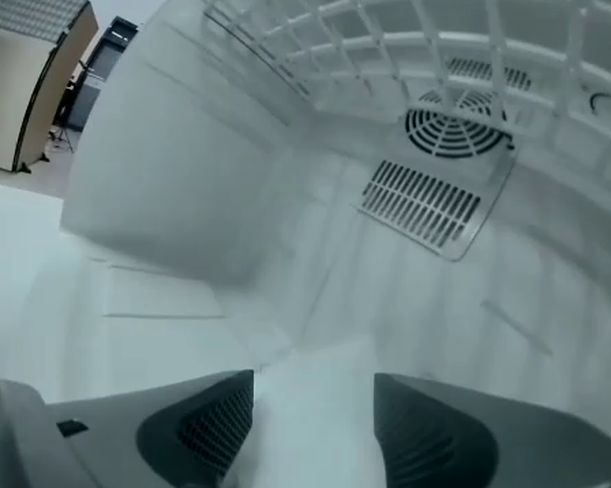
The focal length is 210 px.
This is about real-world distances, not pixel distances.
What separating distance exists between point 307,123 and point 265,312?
0.202m

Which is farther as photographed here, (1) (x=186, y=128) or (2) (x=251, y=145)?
(2) (x=251, y=145)

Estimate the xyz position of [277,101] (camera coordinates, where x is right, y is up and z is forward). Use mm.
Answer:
(-29, 146, 192)

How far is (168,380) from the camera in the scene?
0.103 m

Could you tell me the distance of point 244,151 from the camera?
0.201 meters

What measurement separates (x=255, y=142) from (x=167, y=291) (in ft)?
0.551

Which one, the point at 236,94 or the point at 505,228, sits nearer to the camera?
the point at 505,228

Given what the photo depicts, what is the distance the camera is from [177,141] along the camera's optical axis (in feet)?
0.537

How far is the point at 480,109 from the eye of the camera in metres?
0.091

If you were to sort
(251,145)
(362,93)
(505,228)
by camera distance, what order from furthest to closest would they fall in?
1. (251,145)
2. (362,93)
3. (505,228)

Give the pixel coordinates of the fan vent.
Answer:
(461, 132)

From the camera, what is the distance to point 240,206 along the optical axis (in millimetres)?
223

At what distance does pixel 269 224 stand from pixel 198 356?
13.7 centimetres

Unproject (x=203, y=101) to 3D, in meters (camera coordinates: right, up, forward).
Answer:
(-0.091, 0.129, 0.160)

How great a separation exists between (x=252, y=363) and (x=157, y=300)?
0.097m

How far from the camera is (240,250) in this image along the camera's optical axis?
222mm

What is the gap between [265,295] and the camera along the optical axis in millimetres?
192

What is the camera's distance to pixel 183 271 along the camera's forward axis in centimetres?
21.0
